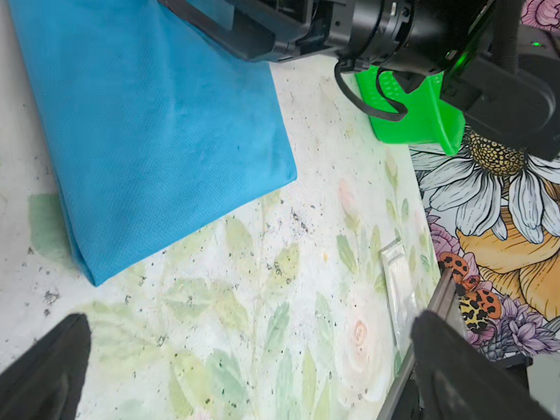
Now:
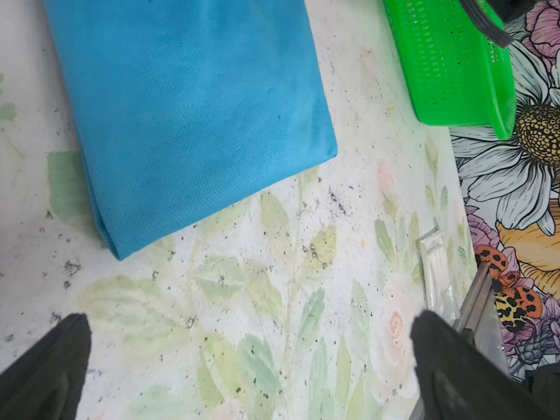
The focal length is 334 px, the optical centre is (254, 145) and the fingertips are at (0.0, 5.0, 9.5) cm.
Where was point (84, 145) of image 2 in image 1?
[62, 185]
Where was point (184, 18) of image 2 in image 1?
[150, 69]
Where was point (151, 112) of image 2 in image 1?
[122, 151]
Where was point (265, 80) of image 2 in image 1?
[225, 115]
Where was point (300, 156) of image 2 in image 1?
[261, 181]
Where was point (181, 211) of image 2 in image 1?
[151, 239]
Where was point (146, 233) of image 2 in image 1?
[119, 260]
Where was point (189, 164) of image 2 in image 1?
[159, 195]
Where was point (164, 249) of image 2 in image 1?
[136, 274]
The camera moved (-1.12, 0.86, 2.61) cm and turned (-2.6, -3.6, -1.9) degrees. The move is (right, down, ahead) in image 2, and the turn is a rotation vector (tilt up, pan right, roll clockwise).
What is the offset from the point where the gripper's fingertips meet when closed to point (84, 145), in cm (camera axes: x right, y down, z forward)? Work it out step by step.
In image 1: (62, 185)
Lens distortion: small, but non-square pixels can throw off triangulation
Estimated depth ≈ 13.6 cm
Right of the camera = (x - centre x) * depth / focal length = (84 - 254) * 13.6 / 334 = -6.9 cm
Down from the camera = (y - centre y) * depth / focal length = (145 - 145) * 13.6 / 334 = 0.0 cm
From the fingertips = (right, down, depth) - fingertips = (-6.9, 0.0, 13.6) - (0.0, 5.0, 9.5) = (-6.9, -5.0, 4.1) cm
Between the fingers? no
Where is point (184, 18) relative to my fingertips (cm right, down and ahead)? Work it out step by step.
In image 1: (150, 69)
Lens distortion: small
Without the rotation = (150, 69) rotated by (2.6, 3.6, 1.9) degrees = (174, 51)
Shift in y = 51 - 18 = 33 px
Pixels from centre = 51 - 145 = -94 px
Depth = (focal length * move down - pixels from centre * move ahead) / shift = (334 * 0.86 - (-94) * 2.61) / 33 = (287.24 - (-245.34)) / 33 = 532.58 / 33 = 16.1 cm
Right of the camera ≈ -3.4 cm
Down from the camera ≈ -5.7 cm
From the fingertips = (right, down, depth) - fingertips = (-3.4, -5.7, 16.1) - (0.0, 5.0, 9.5) = (-3.4, -10.7, 6.6) cm
Between the fingers? no
